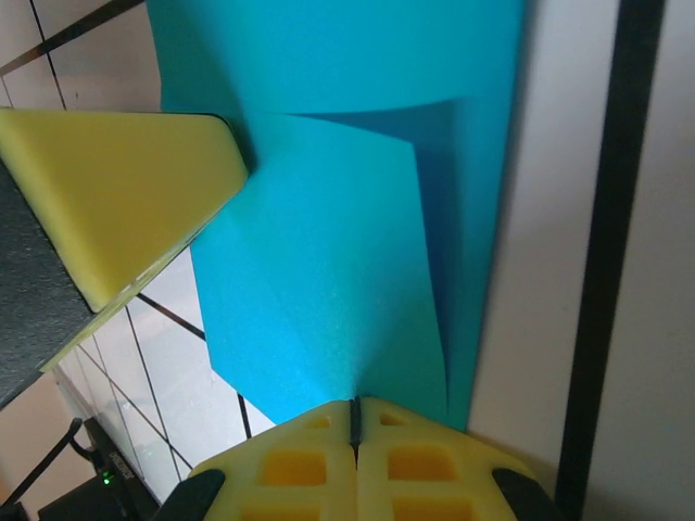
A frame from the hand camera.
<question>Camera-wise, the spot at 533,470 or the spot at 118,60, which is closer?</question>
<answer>The spot at 533,470.</answer>
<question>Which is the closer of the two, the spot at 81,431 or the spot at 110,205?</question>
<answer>The spot at 110,205.</answer>
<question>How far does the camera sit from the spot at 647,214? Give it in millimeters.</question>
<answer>46 mm.</answer>
